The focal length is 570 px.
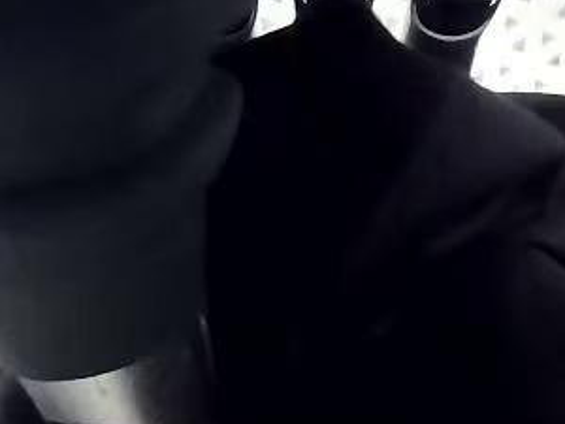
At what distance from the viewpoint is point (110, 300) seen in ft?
0.207

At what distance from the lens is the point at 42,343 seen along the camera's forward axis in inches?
2.49

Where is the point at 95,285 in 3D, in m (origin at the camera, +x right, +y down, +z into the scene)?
(-0.021, 0.008, 0.062)

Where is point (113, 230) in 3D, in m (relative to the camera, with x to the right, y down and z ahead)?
(-0.017, 0.002, 0.058)

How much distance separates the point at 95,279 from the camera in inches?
2.41

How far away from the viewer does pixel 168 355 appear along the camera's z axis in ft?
0.225

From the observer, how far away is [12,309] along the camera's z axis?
0.202ft

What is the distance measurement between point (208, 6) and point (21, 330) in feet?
0.131

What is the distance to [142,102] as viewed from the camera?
5.3 centimetres

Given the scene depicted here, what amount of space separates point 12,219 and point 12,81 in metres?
0.014

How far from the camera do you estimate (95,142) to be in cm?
5.4

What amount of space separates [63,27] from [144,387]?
4.2 centimetres

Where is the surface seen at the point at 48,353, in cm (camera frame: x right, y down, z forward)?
(-2.7, 1.6, 6.3)

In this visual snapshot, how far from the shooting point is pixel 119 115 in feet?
0.173

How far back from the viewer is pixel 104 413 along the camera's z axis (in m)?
0.067

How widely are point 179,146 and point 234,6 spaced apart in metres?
0.014

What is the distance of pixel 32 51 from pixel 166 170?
0.052 feet
